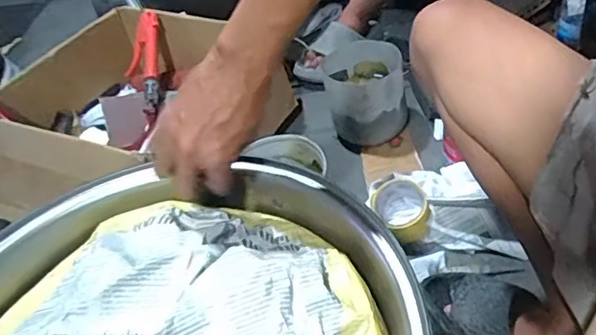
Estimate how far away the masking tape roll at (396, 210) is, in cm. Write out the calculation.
Opposite edges: (382, 182), (425, 236)
Actual size ~ 10.9 cm
Apparent size = sqrt((425 - 382)**2 + (236 - 182)**2) = 69 px
Focal length ~ 530 px
Distance from the camera = focal length * actual size / apparent size = 530 * 10.9 / 69 = 83.7 cm
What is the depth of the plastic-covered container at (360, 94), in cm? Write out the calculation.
Opposite edges: (365, 38), (365, 148)
Actual size ~ 20.8 cm
Apparent size = 148 - 38 = 110 px
Distance from the camera = focal length * actual size / apparent size = 530 * 20.8 / 110 = 100.2 cm
